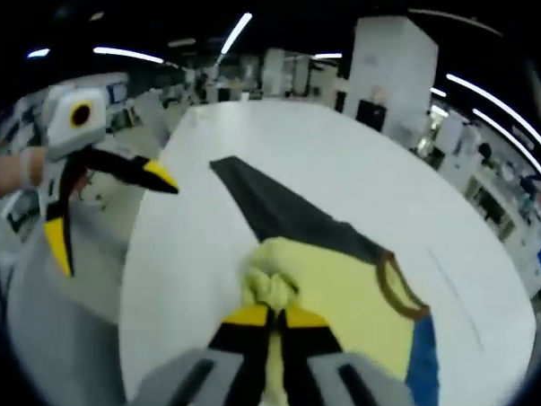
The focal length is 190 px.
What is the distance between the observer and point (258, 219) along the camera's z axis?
337 mm

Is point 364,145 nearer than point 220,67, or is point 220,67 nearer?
point 364,145

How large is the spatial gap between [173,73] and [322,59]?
161.42 inches

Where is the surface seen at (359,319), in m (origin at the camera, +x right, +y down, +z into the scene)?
(0.118, 0.151, 0.193)

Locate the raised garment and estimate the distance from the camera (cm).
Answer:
(335, 295), 22.3 cm

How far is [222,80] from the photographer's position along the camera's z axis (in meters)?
4.38

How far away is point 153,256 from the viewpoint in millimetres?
254

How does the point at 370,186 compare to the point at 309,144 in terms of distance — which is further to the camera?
the point at 309,144

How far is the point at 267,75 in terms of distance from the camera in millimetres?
4596

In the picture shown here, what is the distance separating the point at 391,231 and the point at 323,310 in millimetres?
243

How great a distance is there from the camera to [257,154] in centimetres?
55.6

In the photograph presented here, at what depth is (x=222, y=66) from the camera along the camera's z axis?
4.18 m

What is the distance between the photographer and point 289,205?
14.70 inches

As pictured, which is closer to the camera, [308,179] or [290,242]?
[290,242]

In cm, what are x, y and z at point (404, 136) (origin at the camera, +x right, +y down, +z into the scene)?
(184.7, -97.1, 202.2)

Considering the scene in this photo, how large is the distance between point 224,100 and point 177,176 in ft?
15.33

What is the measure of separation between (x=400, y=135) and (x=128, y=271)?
292.1 cm

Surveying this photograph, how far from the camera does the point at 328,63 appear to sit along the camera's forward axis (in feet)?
12.99
